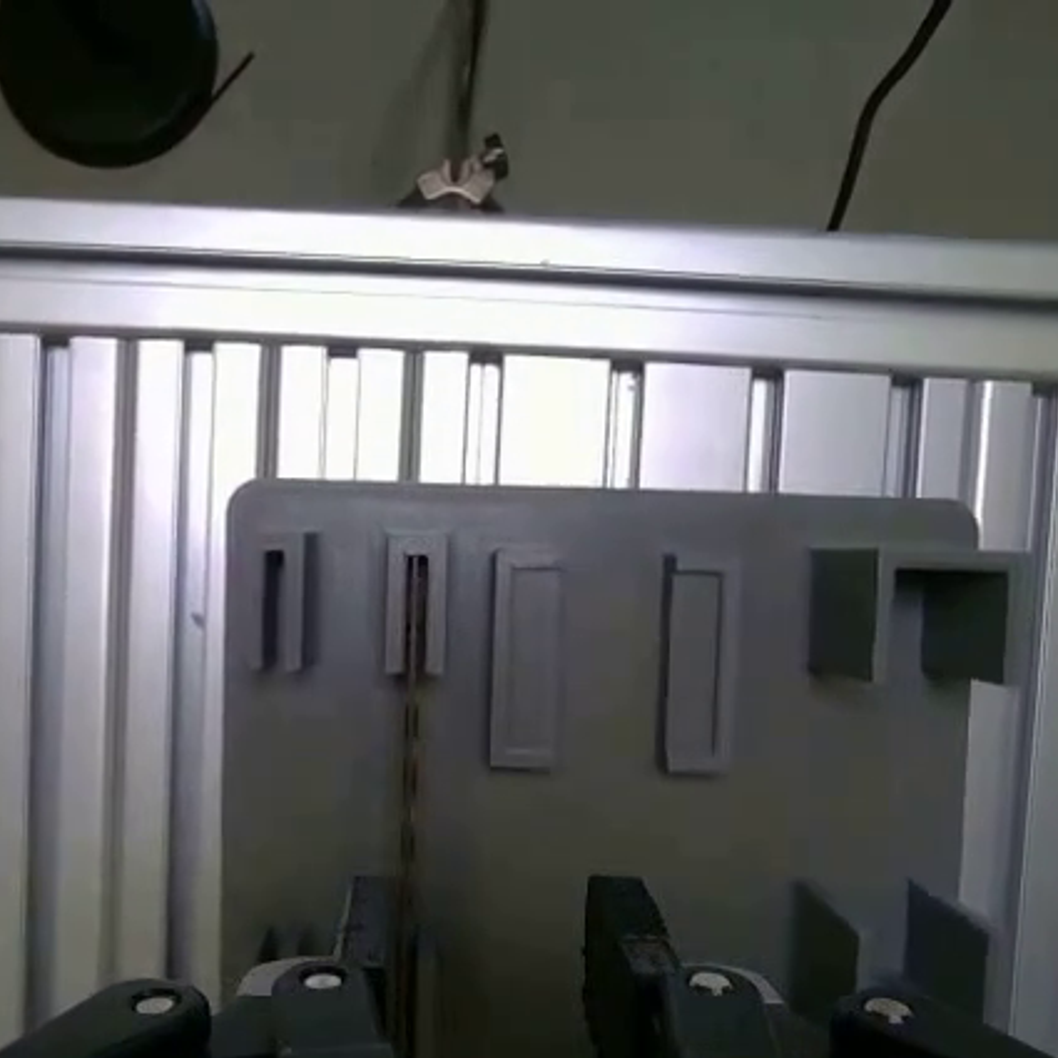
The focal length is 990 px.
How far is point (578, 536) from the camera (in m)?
0.265
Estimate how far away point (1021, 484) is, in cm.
27.6
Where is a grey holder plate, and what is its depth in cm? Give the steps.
Pixel: (700, 695)
Endpoints: (225, 819), (959, 838)
Span in pixels = √((959 - 225)² + (838 - 819)²) = 734 px
True span ≈ 20.4 cm
Distance = focal length · true span / span in pixels = 990 · 20.4 / 734 = 27.5 cm
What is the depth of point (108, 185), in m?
1.054
